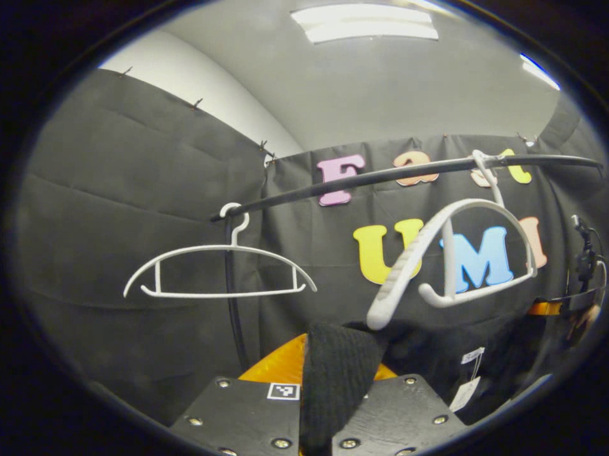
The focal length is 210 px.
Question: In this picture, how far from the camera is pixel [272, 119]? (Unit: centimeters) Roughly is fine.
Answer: Close to 228 centimeters.

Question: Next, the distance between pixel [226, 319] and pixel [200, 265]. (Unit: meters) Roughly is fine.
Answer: 0.31 meters

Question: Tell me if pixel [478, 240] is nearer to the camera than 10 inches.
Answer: Nope

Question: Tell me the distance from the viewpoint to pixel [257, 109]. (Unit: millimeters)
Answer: It's about 1997 millimeters away.

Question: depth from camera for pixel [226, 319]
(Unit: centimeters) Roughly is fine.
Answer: The depth is 82 centimeters.

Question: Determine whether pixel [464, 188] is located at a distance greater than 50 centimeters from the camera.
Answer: Yep

